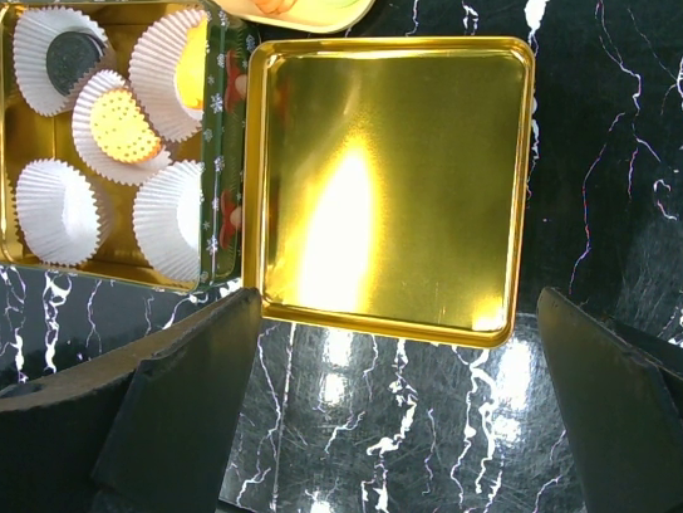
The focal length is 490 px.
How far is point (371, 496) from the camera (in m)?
0.329
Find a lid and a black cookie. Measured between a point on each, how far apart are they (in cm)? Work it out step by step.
Lid: pixel (388, 143), depth ≈ 30.1 cm
Black cookie: pixel (75, 52), depth ≈ 33.3 cm
Offset in the image plane ≈ 22.6 cm
Depth offset = 33.3 - 30.1 = 3.2 cm
Straight-line distance = √(offset in the image plane² + depth offset²) = √(22.6² + 3.2²) = 22.8 cm
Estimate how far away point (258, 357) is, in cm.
34.2
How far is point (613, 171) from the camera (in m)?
0.270
